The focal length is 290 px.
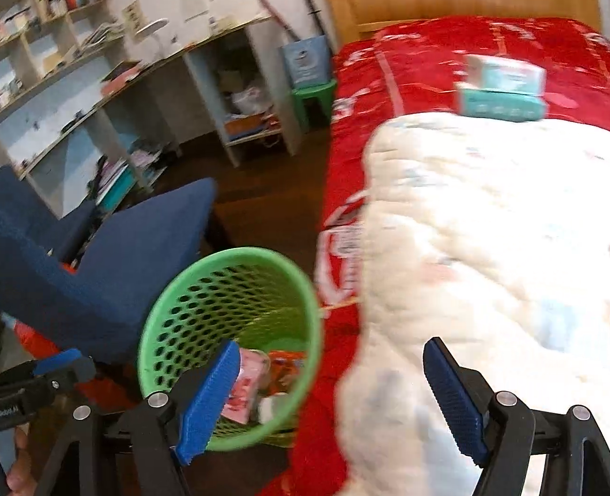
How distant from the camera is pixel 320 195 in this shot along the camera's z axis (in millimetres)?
1217

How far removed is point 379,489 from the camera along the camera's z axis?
0.119 meters

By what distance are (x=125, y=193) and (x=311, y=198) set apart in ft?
4.203

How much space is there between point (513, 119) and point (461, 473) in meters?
0.492

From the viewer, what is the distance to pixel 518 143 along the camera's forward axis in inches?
11.03

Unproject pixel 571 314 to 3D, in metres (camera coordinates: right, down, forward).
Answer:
(0.182, 0.043, 0.133)

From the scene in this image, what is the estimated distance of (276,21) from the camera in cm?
132.2

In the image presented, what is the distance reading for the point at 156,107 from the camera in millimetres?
1811

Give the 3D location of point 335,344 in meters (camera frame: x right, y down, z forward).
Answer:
(0.029, 0.093, 0.271)

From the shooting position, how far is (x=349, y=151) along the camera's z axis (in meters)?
0.515

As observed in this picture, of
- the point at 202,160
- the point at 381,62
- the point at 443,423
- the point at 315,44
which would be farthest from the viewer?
the point at 202,160

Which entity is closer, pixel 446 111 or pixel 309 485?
pixel 309 485

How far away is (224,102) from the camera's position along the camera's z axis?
56.25 inches

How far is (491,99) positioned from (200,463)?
1056 mm

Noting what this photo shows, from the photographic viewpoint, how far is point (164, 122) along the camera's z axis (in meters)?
1.910

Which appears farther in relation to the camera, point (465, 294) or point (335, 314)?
point (335, 314)

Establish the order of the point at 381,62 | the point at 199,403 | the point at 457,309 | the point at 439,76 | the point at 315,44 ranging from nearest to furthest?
1. the point at 199,403
2. the point at 457,309
3. the point at 439,76
4. the point at 381,62
5. the point at 315,44

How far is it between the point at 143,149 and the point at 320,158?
138.7 centimetres

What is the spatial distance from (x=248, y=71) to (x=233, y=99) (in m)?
0.184

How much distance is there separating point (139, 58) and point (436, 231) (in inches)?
88.00

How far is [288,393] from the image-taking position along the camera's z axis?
1.418 ft

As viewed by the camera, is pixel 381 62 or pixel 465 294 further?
pixel 381 62

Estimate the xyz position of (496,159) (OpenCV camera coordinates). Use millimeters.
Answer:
(212, -104, 265)
